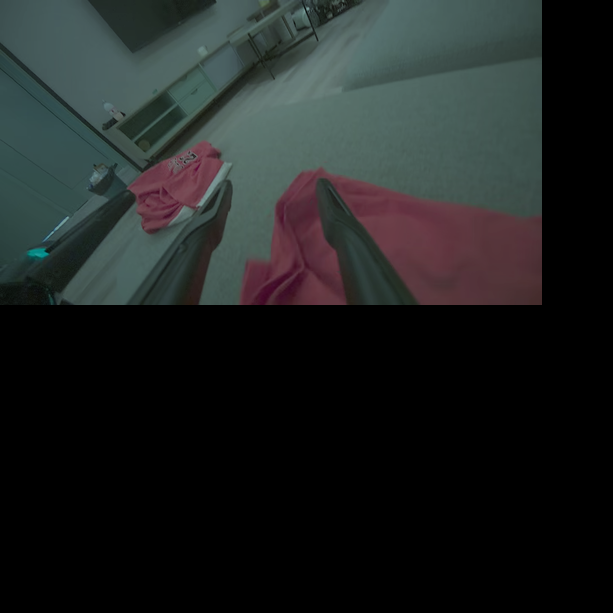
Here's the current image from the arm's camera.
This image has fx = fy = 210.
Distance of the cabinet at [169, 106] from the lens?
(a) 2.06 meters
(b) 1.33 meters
(a)
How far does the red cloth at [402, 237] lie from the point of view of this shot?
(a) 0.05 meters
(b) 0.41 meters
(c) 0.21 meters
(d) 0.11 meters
(d)
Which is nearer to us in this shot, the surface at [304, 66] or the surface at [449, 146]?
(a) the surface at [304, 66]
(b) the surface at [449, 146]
(b)
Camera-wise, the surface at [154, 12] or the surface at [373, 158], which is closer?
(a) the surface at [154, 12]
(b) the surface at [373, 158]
(b)
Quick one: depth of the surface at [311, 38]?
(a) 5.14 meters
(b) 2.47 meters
(b)
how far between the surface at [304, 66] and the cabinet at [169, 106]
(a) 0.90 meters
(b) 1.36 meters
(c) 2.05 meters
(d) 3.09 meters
(b)
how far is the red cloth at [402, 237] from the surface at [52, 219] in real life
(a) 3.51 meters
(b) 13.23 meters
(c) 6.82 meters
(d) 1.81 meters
(a)
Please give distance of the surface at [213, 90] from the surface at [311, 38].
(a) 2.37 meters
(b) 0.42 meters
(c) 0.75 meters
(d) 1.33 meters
(d)
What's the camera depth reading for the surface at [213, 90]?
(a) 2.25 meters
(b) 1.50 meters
(a)
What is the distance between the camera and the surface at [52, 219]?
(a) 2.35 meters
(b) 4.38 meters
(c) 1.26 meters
(a)
